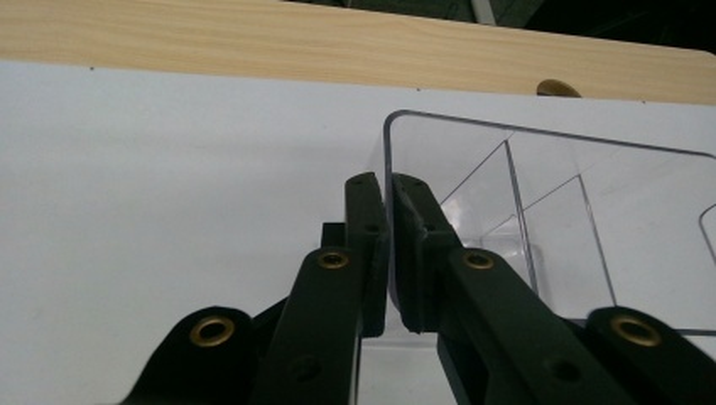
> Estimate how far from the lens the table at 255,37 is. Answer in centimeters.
26.5 cm.
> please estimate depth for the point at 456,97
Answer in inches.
10.1 in.
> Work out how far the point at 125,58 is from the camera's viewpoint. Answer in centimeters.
23.6 cm.
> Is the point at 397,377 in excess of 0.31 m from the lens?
No.
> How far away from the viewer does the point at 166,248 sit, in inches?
6.9 in.
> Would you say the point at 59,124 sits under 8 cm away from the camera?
No.
